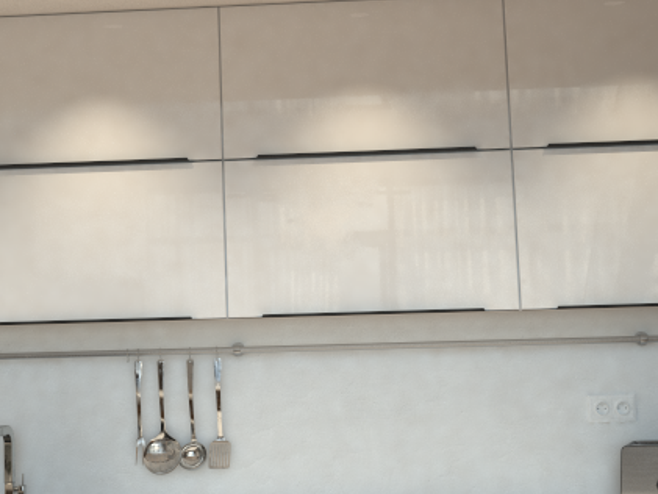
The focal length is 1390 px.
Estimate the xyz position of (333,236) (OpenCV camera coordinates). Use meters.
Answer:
(0.01, -0.03, 4.14)

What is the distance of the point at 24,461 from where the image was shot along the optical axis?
4.46m

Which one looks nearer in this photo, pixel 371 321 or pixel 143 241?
pixel 143 241

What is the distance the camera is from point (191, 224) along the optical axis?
13.6 feet

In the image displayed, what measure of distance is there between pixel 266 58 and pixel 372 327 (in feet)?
3.04

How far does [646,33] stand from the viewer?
414 cm

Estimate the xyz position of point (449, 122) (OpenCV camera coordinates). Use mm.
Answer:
(358, -372, 4148)

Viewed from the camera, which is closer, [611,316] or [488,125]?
[488,125]

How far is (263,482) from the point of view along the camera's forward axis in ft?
14.6

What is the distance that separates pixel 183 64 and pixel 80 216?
56cm

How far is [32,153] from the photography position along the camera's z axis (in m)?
4.17

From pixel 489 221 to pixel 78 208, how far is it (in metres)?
1.23

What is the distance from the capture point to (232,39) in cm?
417

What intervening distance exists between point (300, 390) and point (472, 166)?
914 mm

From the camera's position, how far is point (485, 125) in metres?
4.15

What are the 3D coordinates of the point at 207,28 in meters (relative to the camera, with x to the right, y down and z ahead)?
(-0.37, -0.66, 4.18)

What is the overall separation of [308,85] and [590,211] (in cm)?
91

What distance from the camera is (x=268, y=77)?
4.17 m

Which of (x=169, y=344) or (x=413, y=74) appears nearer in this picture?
(x=413, y=74)

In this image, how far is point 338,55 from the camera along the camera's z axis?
4163mm

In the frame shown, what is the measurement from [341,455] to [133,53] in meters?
1.41
